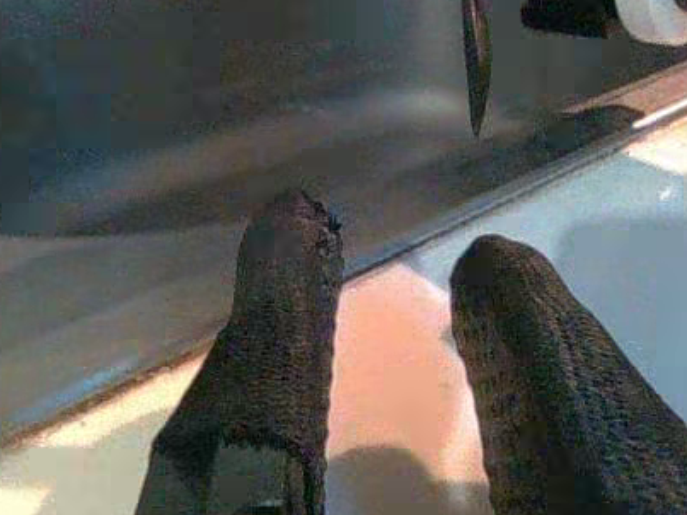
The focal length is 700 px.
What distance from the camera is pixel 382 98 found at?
0.60 meters

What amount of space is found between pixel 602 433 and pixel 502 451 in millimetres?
18

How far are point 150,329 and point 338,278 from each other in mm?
57

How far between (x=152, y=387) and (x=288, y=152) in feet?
1.47

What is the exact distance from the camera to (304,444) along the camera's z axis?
0.208ft

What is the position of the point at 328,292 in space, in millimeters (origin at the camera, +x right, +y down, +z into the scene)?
(-2, 4, 86)

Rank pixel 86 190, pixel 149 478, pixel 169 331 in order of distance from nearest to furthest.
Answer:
pixel 149 478, pixel 169 331, pixel 86 190

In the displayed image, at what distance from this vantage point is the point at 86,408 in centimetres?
12.2

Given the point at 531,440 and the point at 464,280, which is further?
the point at 464,280

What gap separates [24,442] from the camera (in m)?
0.12

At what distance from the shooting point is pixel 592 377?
0.07 metres

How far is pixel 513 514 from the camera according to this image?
7.6 cm

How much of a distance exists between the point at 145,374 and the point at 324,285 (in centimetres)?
5.6

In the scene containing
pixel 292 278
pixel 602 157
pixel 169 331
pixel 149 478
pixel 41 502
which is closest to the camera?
pixel 149 478

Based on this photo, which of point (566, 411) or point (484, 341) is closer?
point (566, 411)

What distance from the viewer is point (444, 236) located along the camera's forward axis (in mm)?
159

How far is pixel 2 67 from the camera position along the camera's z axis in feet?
1.38

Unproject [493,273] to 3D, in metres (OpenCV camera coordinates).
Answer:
(0.020, 0.002, 0.090)

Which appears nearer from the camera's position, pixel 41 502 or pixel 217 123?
pixel 41 502

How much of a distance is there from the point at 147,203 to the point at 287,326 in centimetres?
44.7

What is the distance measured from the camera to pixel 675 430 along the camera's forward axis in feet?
0.21

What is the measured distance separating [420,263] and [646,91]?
0.11 metres

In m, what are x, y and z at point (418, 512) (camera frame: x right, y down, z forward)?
(0.012, 0.041, 0.111)
